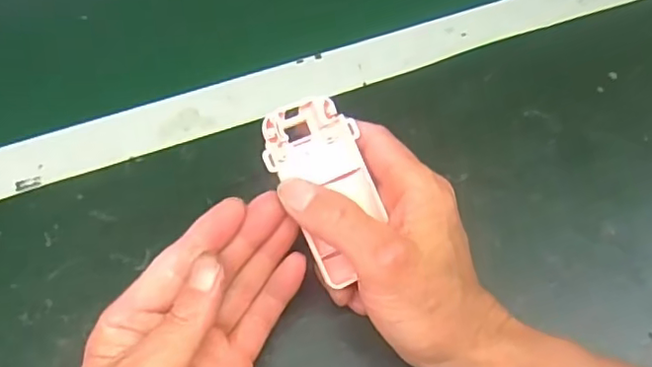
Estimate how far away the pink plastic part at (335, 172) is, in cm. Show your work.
Edge pixels: (270, 112), (355, 281)
True size ~ 9.8 cm
Size in the image = sqrt((355 - 270)**2 + (281 - 112)**2) = 189 px
Focal length ~ 600 px
Distance from the camera = focal length * true size / size in the image = 600 * 9.8 / 189 = 31.1 cm
